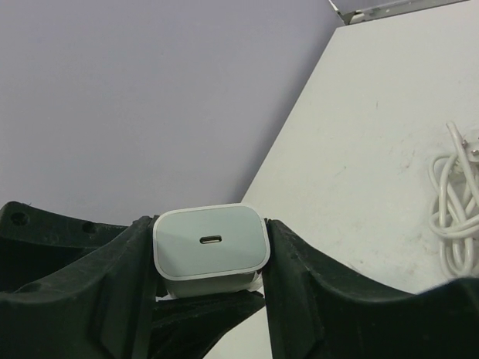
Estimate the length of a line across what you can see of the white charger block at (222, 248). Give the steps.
True size ~ 4.2 cm
Opposite edges: (153, 256), (269, 243)
Apparent size = sqrt((269 - 153)**2 + (256 - 243)**2) = 117 px
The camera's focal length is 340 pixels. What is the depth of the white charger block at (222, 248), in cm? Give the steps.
Depth = focal length * true size / apparent size = 340 * 4.2 / 117 = 12.2 cm
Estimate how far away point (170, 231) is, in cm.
12.4
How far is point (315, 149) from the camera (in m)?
0.602
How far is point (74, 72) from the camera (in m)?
0.506
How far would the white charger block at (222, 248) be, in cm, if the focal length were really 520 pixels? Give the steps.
Depth = focal length * true size / apparent size = 520 * 4.2 / 117 = 18.7 cm
